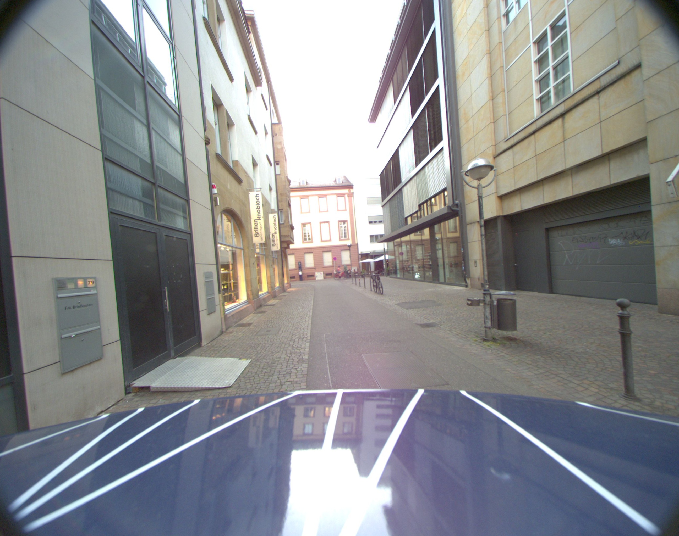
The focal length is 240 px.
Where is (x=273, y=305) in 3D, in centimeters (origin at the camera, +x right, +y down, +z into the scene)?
(-326, 169, 1149)

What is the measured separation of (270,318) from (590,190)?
1029 centimetres

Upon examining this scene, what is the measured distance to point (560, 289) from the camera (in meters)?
7.98

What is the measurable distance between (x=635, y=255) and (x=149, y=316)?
422 inches

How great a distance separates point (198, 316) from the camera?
5.06 meters

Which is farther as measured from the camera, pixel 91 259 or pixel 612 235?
pixel 612 235

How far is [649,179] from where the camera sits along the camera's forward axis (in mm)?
5267

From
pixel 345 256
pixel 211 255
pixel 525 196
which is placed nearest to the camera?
pixel 211 255

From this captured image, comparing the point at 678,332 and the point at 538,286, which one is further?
the point at 538,286

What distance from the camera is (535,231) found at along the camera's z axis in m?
8.66

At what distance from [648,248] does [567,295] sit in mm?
2517

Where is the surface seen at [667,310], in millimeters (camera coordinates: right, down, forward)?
(6856, 826, 5003)

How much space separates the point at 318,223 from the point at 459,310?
29.5m

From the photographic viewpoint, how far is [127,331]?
3141 mm

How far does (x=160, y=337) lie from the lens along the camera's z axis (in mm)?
3867

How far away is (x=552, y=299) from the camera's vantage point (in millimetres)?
8129

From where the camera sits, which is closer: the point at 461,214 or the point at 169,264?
the point at 169,264

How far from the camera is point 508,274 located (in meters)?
9.62

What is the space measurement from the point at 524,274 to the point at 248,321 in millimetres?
10511

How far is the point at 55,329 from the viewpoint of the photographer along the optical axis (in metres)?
2.32

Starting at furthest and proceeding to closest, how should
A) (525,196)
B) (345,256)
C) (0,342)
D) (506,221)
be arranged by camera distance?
1. (345,256)
2. (506,221)
3. (525,196)
4. (0,342)

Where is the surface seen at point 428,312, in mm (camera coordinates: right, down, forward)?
(2953, 1416, 8039)

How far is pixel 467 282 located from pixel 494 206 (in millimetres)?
3772
